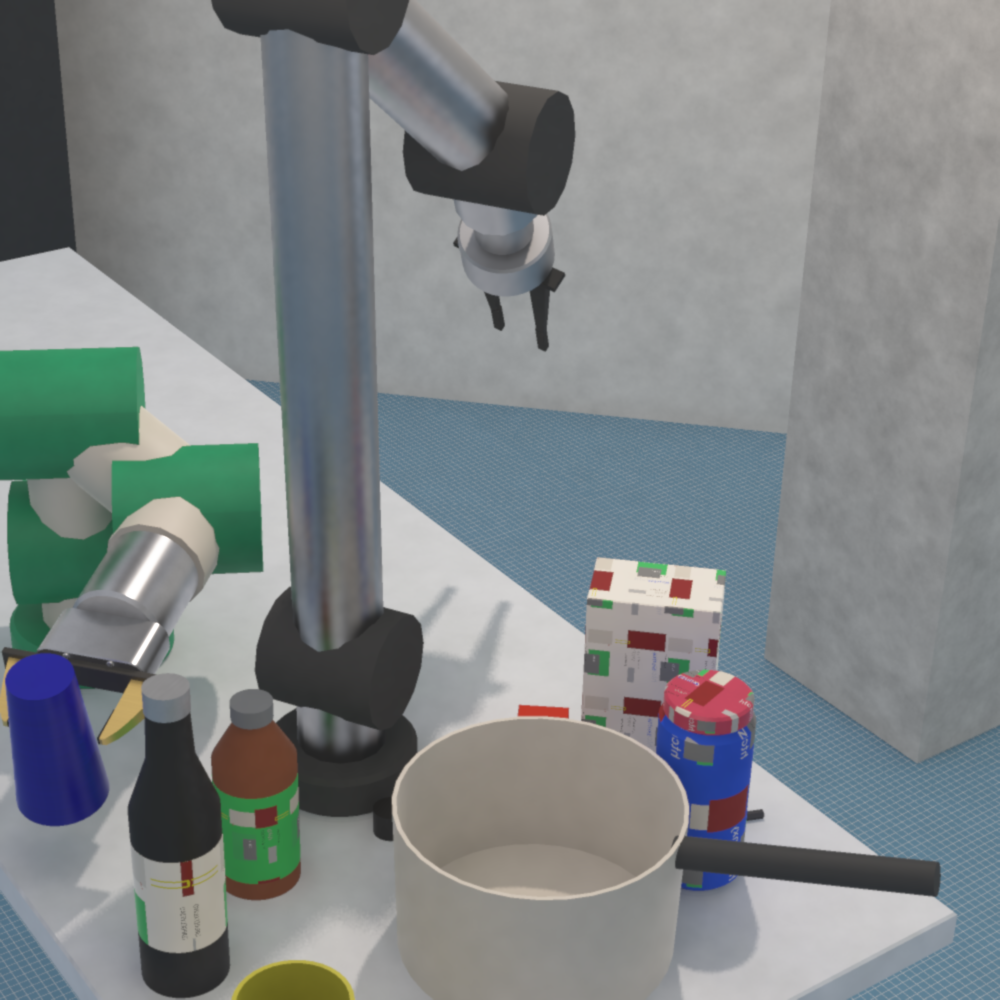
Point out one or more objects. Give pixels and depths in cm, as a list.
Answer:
- bottle (257, 800): 137.3 cm
- cup (52, 743): 133.8 cm

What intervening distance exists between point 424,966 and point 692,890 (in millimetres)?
220

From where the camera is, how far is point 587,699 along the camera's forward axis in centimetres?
150.5

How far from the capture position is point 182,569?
1480mm

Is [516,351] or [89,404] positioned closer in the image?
[89,404]

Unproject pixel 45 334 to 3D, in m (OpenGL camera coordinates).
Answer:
(-0.518, 0.189, -2.260)

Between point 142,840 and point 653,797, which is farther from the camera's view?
point 653,797

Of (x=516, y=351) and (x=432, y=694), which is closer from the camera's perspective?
(x=432, y=694)

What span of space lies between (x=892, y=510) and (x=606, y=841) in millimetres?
1350

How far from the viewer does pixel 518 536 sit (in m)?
3.341

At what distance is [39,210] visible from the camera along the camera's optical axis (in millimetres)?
3454

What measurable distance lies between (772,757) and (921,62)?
3.227ft

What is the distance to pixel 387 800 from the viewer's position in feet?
4.873

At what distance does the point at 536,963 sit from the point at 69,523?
0.556 m

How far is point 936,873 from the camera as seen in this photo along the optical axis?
1.239 meters

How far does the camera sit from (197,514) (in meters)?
1.510

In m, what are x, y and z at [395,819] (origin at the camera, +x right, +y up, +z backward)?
(-0.069, -0.212, -1.315)

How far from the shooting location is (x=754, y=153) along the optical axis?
3.455m
